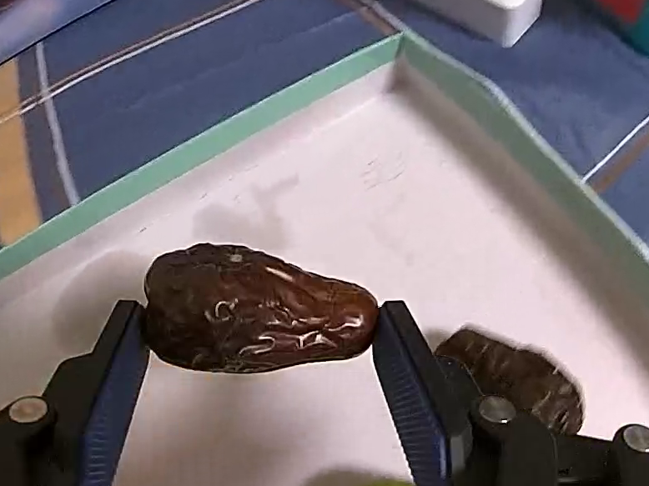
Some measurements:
The width of the wrinkled brown date at 223,306 is 27 mm.
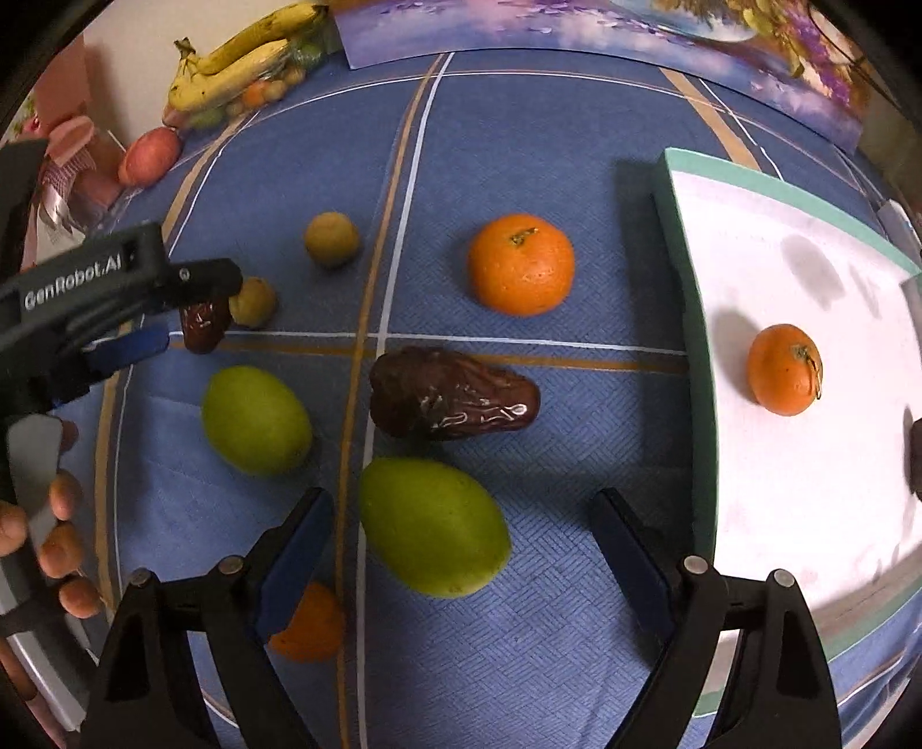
The width of the dark date at 427,391 is 27 mm.
